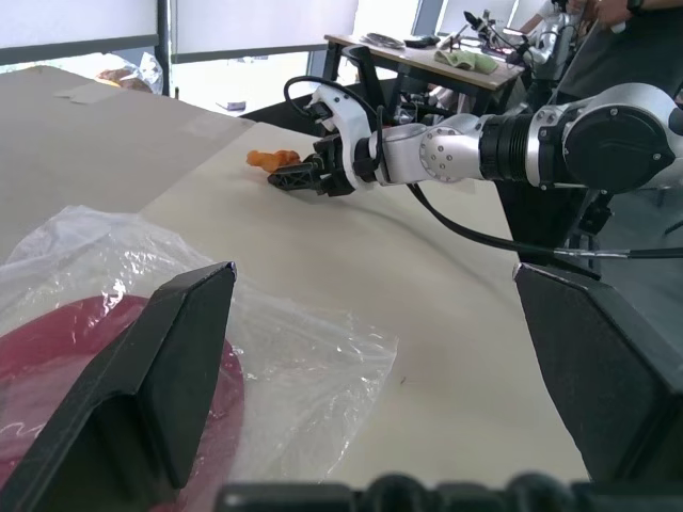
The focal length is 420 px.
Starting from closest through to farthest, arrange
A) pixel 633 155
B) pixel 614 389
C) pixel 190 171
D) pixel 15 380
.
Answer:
1. pixel 614 389
2. pixel 15 380
3. pixel 633 155
4. pixel 190 171

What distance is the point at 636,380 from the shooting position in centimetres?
6.2

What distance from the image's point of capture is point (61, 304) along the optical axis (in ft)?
0.903

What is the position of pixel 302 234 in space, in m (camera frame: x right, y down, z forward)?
(-0.038, -0.026, 0.416)

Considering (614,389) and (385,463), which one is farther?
(385,463)

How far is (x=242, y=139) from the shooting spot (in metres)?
0.598

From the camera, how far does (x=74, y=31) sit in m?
0.995

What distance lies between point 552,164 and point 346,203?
22.4 centimetres

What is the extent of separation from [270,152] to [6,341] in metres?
0.416

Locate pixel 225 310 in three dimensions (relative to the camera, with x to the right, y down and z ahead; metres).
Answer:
(-0.027, 0.012, 0.097)

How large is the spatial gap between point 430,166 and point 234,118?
1.289 feet

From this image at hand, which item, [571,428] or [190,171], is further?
[190,171]

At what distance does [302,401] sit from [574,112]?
0.966 ft

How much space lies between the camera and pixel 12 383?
19.6cm

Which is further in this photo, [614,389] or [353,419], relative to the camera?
[353,419]

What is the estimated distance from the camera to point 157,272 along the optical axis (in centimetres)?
31.7

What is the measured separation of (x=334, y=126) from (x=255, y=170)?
13.1 cm

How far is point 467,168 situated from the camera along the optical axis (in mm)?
385

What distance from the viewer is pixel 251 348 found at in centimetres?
27.9

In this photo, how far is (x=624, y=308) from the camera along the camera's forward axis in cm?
7.2

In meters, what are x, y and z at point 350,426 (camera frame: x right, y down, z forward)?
(0.005, 0.097, 0.245)

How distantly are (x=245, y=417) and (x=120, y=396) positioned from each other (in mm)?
194

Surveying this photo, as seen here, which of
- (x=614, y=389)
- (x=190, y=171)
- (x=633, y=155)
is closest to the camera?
(x=614, y=389)
